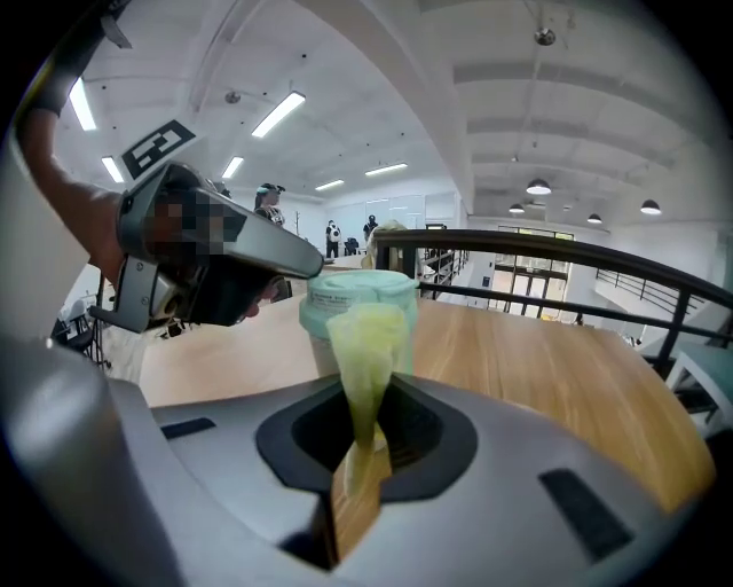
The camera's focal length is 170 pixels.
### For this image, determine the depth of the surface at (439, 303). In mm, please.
Maybe 559 millimetres.

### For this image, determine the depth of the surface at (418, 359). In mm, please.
Maybe 288 millimetres.

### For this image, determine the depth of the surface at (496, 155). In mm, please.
Maybe 2967 millimetres.

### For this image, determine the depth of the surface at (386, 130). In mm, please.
Maybe 3041 millimetres.

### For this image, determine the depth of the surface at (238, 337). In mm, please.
Maybe 365 millimetres.

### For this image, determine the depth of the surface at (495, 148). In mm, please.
Maybe 2764 millimetres.

